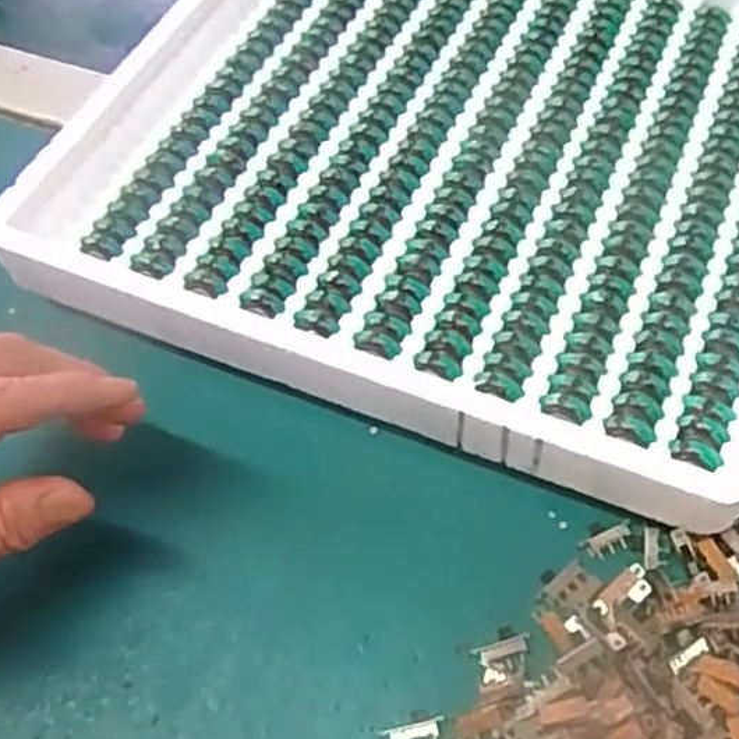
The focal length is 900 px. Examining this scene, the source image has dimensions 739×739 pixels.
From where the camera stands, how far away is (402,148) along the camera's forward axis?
0.402m

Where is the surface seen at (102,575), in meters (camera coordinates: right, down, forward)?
(-0.100, 0.077, 0.355)

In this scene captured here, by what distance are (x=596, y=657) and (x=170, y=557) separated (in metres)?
0.162

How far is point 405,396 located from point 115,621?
135 mm

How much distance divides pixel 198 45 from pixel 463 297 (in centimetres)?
20.7

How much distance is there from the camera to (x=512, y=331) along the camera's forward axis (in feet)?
1.135

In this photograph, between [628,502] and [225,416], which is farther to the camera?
[225,416]

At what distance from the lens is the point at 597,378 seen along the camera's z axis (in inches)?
13.07

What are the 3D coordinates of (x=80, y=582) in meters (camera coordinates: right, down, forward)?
(-0.108, 0.079, 0.354)

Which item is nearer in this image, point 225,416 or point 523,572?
point 523,572

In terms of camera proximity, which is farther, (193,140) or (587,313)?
(193,140)

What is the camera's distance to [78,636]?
0.343 m

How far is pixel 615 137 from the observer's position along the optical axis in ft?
1.300

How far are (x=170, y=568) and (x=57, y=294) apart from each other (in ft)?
0.413

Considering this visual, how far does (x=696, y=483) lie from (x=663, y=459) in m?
0.014

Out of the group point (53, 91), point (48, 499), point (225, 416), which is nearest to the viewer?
point (48, 499)

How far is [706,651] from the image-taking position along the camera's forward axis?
30.1 cm

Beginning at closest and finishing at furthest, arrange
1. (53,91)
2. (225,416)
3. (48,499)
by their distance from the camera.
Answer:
1. (48,499)
2. (225,416)
3. (53,91)

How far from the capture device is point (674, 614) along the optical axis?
308 mm

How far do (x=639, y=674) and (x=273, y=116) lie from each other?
11.20 inches

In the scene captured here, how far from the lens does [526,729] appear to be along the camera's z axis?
11.76 inches

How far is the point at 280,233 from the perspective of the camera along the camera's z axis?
38.2 centimetres

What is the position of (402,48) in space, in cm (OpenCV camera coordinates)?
(1.7, -15.9, 44.1)
